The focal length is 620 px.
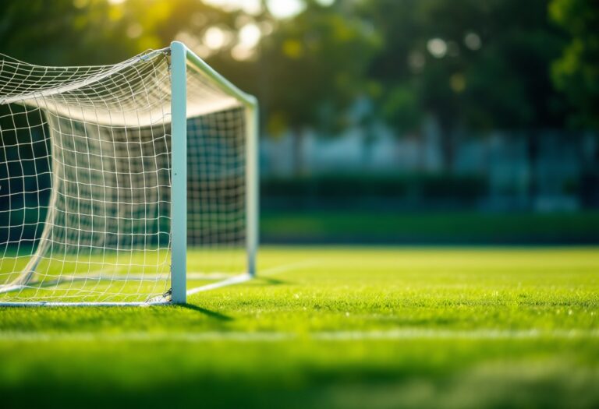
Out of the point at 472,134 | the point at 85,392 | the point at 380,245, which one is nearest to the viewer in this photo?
the point at 85,392

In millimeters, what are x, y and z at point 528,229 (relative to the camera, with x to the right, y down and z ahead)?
(8840, 964, 24031)

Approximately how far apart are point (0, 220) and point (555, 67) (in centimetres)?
2168

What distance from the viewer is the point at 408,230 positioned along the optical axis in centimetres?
2400

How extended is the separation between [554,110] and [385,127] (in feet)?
32.8

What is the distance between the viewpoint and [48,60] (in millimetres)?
20109

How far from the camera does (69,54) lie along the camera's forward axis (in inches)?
848

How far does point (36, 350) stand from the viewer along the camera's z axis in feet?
10.2

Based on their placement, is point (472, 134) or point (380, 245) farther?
point (472, 134)

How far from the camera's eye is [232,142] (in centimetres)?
2281

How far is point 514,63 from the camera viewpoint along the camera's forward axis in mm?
31703

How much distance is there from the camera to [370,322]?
390cm

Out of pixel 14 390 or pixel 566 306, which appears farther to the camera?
pixel 566 306

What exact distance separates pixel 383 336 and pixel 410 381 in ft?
2.72

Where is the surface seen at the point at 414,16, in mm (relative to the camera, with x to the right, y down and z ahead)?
(6702, -10950, 36250)

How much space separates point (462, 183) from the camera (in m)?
29.7

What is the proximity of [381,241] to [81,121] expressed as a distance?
52.6ft

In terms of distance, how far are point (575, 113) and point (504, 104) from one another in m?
3.41

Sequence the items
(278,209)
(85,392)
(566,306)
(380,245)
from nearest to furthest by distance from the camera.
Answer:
(85,392)
(566,306)
(380,245)
(278,209)

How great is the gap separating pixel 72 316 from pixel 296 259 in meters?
10.2

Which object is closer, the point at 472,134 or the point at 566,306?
the point at 566,306

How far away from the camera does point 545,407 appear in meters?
2.29

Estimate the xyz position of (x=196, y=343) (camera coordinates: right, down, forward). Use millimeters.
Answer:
(-539, 728, 3244)
